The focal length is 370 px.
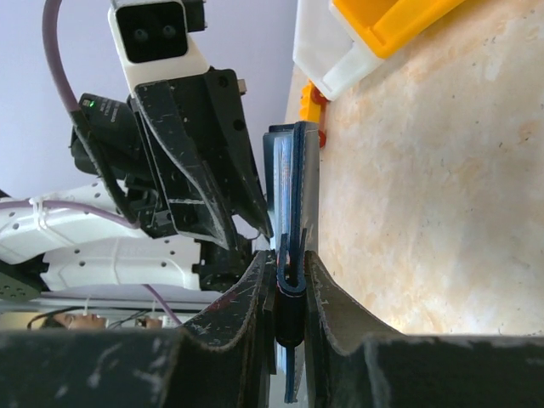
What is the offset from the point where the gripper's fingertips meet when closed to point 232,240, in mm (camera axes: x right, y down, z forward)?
(-29, -1, 59)

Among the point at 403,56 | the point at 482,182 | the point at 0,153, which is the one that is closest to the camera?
the point at 482,182

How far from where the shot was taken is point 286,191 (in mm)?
124

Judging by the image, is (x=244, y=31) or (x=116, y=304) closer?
(x=244, y=31)

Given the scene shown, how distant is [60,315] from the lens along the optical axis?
830 mm

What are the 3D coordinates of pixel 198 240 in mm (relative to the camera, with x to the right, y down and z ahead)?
(-102, 52, 523)

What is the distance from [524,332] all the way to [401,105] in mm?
219

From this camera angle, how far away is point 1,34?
2.219 feet

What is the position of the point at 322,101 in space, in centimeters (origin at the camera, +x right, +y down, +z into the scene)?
(7.2, -14.5, 51.9)

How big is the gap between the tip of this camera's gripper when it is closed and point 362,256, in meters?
0.249

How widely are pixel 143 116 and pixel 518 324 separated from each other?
257 millimetres

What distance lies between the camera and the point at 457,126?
257 millimetres

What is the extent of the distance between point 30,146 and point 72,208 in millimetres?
431

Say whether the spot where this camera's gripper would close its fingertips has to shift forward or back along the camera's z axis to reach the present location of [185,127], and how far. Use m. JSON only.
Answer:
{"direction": "forward", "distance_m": 0.083}

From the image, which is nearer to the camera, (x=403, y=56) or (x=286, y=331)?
(x=286, y=331)

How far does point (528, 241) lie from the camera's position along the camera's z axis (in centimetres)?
19.3

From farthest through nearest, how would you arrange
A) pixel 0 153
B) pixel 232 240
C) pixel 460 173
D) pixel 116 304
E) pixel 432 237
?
pixel 116 304 > pixel 0 153 > pixel 432 237 > pixel 460 173 > pixel 232 240

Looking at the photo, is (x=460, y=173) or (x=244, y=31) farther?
(x=244, y=31)

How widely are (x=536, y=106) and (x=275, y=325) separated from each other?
0.638ft

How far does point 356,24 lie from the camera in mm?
307

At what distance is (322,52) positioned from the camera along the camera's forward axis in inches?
16.74

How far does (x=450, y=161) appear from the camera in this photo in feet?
0.859

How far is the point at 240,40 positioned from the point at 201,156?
60.1 cm

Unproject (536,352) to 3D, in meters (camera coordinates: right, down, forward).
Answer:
(0.024, 0.013, 0.031)

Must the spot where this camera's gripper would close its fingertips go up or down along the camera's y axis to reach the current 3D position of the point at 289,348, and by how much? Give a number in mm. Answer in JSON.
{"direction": "down", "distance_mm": 23}

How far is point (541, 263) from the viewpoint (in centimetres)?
18.3

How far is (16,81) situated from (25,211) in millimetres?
409
